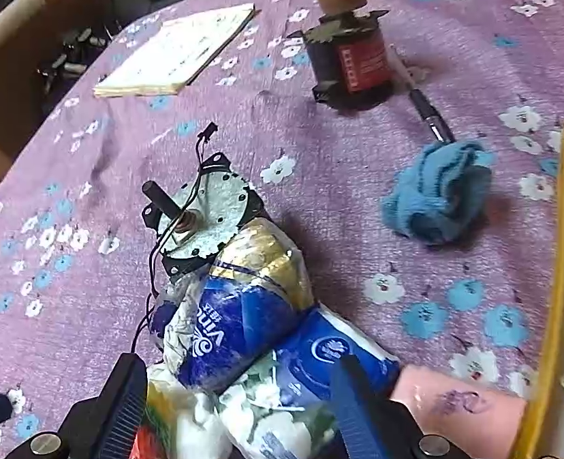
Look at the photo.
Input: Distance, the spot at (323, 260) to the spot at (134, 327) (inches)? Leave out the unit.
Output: 5.0
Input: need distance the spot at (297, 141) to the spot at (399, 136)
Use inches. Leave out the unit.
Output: 2.8
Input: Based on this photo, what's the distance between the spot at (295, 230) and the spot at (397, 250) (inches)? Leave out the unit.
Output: 2.5
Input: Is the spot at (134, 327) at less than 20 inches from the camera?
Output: yes
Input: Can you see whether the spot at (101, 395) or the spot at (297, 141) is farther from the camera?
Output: spot at (297, 141)
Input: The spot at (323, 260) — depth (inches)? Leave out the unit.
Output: 9.1
